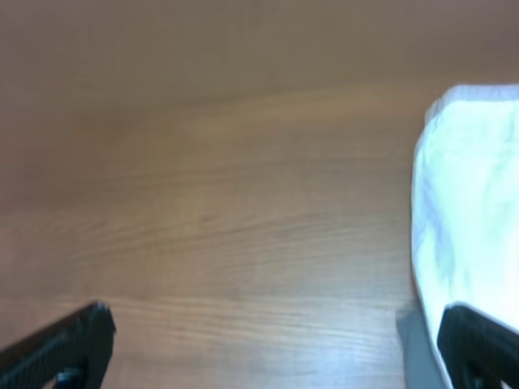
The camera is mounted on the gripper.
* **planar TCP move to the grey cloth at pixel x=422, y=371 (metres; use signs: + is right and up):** (0.15, -0.24)
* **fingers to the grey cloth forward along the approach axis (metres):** 0.18
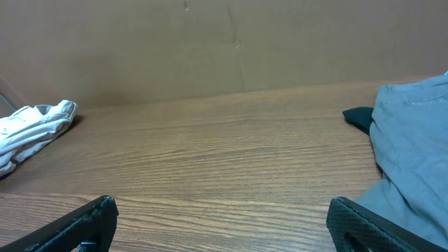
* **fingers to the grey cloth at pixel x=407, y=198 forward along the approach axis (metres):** 0.12
